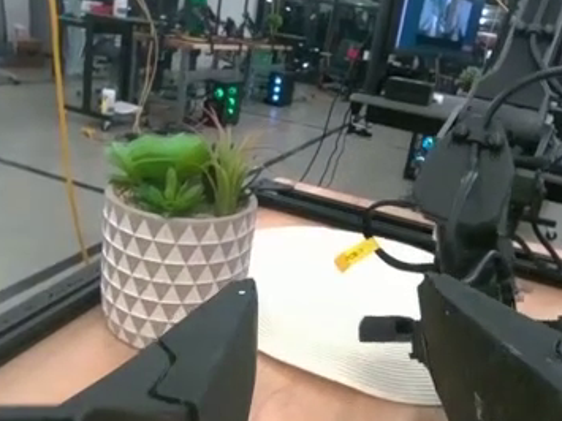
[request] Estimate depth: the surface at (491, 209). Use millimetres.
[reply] roughly 330 mm
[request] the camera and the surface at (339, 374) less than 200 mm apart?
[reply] no
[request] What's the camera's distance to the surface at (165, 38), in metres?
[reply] roughly 4.676 m
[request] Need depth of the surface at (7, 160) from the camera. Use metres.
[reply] roughly 3.280 m
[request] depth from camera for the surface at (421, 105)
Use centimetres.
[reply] roughly 130.9 cm
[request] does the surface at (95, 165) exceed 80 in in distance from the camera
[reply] yes
